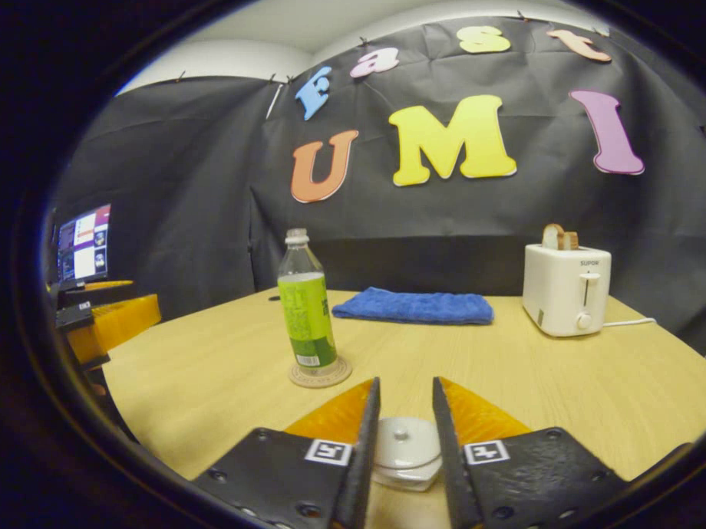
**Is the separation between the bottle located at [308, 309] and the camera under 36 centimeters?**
Yes

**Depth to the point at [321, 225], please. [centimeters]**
84.2 centimeters

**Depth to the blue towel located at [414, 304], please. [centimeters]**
52.7 centimeters

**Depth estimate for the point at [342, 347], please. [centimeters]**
39.5 centimeters

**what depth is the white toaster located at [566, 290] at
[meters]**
0.269 meters

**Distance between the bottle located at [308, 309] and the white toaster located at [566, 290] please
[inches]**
15.0 inches

